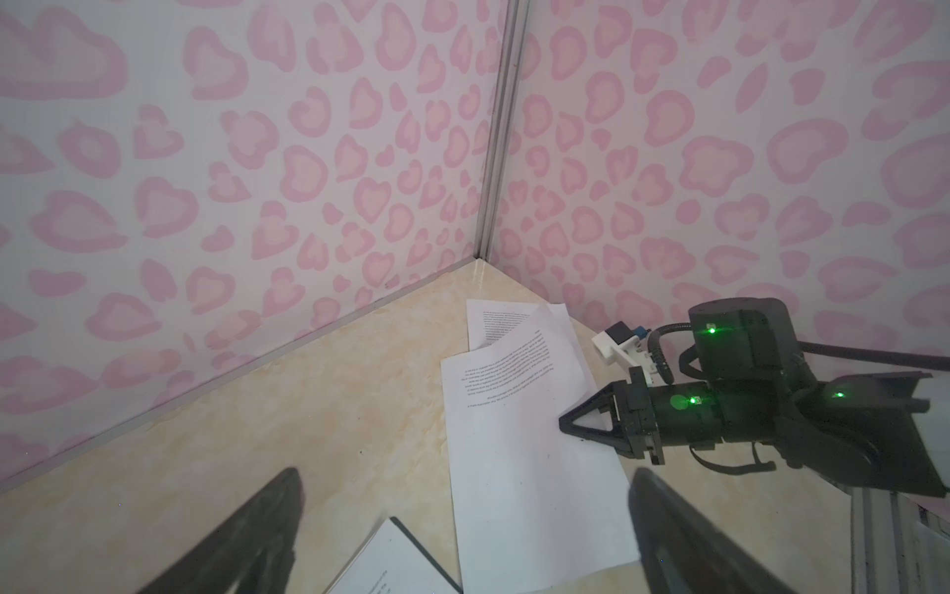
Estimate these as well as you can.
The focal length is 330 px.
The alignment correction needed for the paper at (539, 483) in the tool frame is 9.8 centimeters to the right and 30.0 centimeters down.
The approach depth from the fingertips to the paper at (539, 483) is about 21.5 centimeters.
